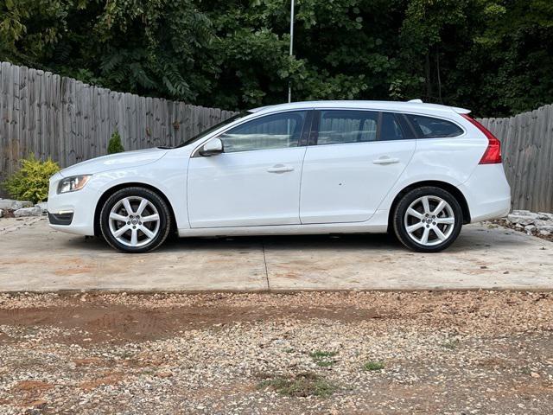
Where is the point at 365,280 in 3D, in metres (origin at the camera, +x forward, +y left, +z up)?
(6.05, -0.78, -0.64)

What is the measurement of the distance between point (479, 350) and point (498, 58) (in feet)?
65.8

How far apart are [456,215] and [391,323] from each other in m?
2.77

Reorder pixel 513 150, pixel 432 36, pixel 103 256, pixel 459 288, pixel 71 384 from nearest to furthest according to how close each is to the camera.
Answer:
pixel 71 384, pixel 459 288, pixel 103 256, pixel 513 150, pixel 432 36

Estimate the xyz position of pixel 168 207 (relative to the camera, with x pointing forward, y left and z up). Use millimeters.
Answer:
(7297, 1148, 5)

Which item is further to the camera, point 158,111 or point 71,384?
point 158,111

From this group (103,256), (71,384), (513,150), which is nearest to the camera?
(71,384)

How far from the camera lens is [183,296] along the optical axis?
18.3 ft

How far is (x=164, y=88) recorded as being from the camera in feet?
49.0

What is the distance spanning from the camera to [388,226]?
748cm

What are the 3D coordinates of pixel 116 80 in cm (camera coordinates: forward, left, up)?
(1434, 333, 263)

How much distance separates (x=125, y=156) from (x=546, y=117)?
21.2 ft

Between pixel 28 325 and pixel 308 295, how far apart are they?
216cm

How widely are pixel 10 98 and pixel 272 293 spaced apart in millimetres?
7407

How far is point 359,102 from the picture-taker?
7672 mm

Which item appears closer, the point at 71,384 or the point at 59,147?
the point at 71,384

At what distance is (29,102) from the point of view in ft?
37.3

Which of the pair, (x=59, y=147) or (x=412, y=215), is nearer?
(x=412, y=215)

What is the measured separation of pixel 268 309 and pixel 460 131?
3.46 metres

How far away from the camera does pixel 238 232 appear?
733 centimetres

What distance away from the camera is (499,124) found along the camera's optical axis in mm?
11867

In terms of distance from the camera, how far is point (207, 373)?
3.88m

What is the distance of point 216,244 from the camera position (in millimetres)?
7945
